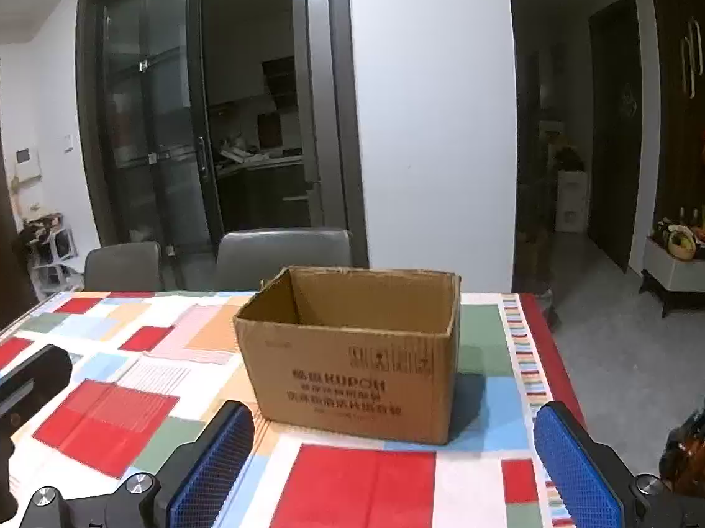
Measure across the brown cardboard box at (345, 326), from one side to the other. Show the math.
Real size ≈ 20.6 cm
Opposite edges: (336, 431), (351, 269)
Size in pixels = √((351 - 336)² + (431 - 269)²) = 163 px
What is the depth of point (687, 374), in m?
1.446
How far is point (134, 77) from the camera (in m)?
1.394
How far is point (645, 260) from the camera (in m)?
2.136
